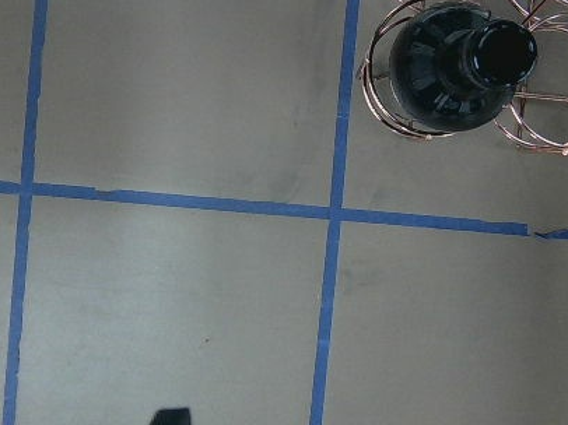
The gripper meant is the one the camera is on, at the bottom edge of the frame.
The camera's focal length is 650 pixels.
1. Calculate the tool-frame translation, excluding approach, that aligns the gripper with the bottle at (460, 60). Report lengths in metres.
Before approaching the bottle at (460, 60), the arm must first move 0.040 m to the right and 0.098 m up.
2. How much further along its pointing direction must the tool tip go to reach the level of the bottle at (460, 60), in metres?
For the fingertips to be even with the bottle at (460, 60), the arm must advance 0.126 m.
